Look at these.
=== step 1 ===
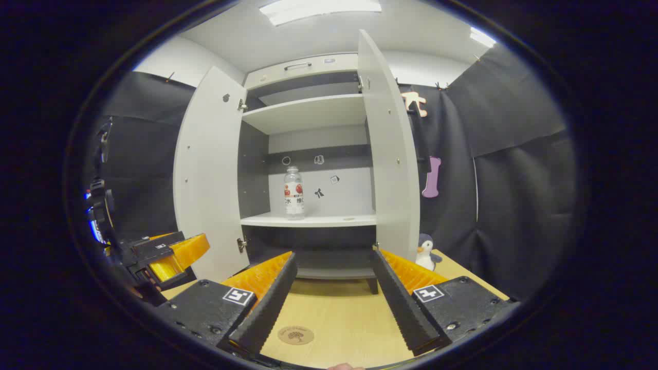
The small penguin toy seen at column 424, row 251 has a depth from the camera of 544mm.
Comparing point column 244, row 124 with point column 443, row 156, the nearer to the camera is point column 244, row 124.
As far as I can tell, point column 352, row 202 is 788mm from the camera.
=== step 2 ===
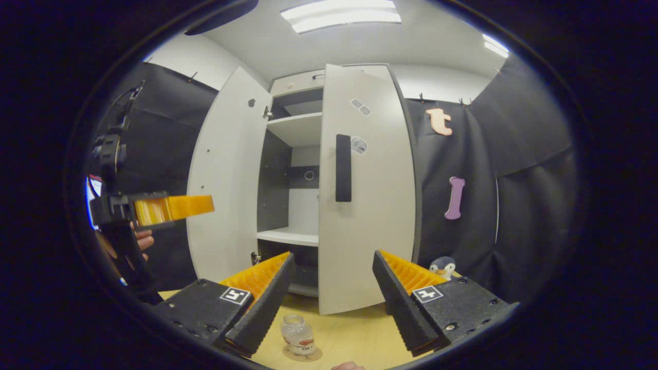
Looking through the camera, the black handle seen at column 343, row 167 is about 355mm away.
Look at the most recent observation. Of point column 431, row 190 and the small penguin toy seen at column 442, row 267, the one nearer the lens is the small penguin toy seen at column 442, row 267.
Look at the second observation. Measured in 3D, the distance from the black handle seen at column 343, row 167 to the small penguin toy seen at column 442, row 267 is 570mm.
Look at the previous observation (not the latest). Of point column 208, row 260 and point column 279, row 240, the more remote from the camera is point column 279, row 240.
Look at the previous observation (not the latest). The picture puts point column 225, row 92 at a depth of 390mm.
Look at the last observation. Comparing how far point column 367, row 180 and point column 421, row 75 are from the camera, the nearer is point column 367, row 180.
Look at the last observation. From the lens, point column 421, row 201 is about 398mm away.
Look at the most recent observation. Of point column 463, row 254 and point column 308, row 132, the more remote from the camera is point column 463, row 254.
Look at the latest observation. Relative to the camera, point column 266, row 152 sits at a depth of 588mm.
